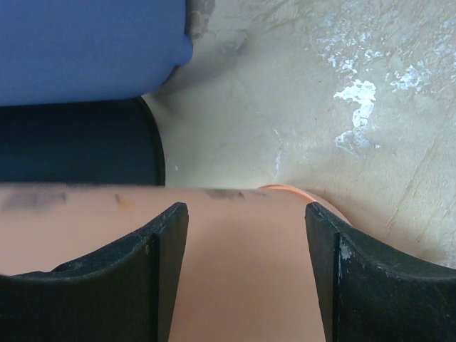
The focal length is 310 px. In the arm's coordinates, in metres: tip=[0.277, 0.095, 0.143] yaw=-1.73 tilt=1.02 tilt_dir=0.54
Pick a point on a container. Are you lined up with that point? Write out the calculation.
Container: pixel (33, 53)
Going straight down, the gripper lands at: (370, 173)
Gap right in the image ≈ -0.215 m
Gap up in the image ≈ 0.099 m
Image right, in the arm's axes = (cos(yaw), sin(yaw)) = (cos(-1.73), sin(-1.73)) = (-0.159, -0.987)
Image up, in the arm's axes = (-sin(yaw), cos(yaw)) = (0.987, -0.159)
Move = gap right × image right + gap up × image up = -0.215 × (-0.159, -0.987) + 0.099 × (0.987, -0.159) = (0.132, 0.196) m
New position = tip + move = (0.277, 0.095) + (0.132, 0.196) = (0.409, 0.291) m
Length of the move = √(0.132² + 0.196²) = 0.236 m
Lined up (within 0.02 m)? 0.236 ≥ 0.02, so no
